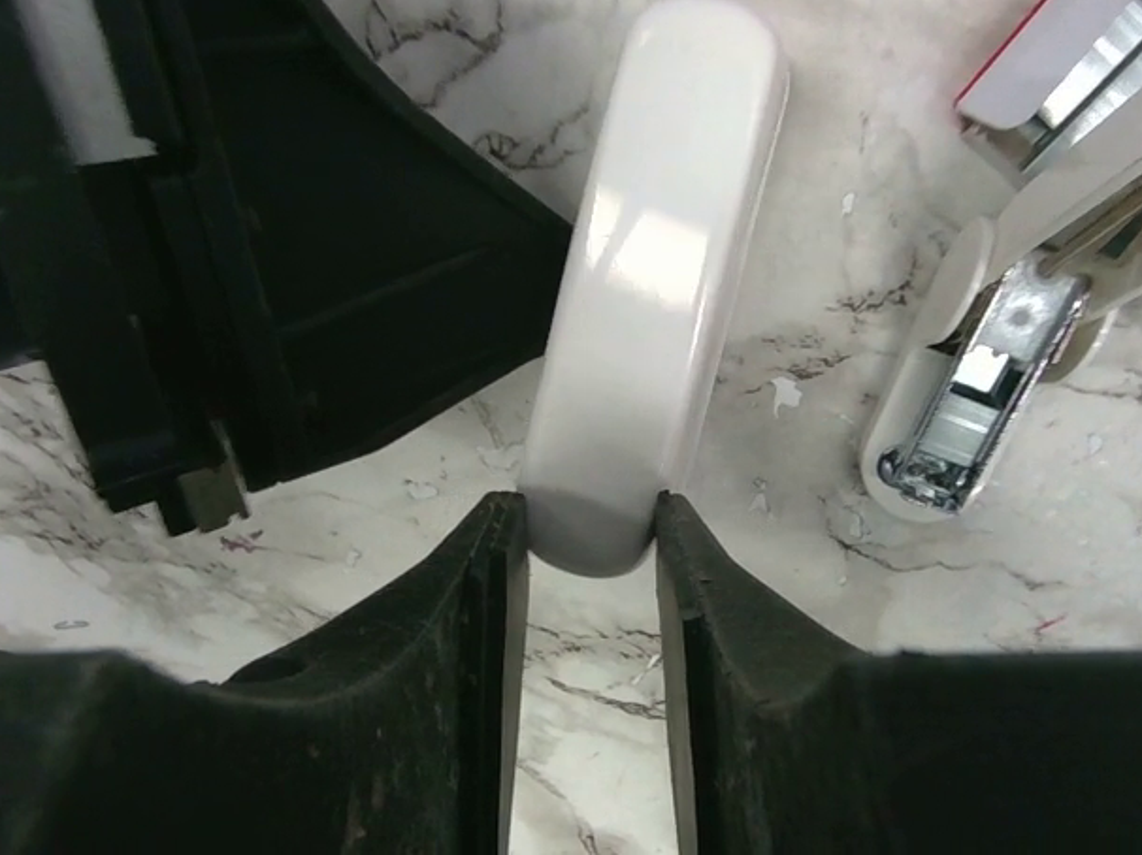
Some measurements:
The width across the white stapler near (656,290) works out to 2.9 centimetres.
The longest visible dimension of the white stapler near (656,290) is 10.0 centimetres.
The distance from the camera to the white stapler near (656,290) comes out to 14.0 centimetres.
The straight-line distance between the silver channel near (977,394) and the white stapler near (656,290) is 7.0 centimetres.
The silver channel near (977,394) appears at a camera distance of 16.2 centimetres.
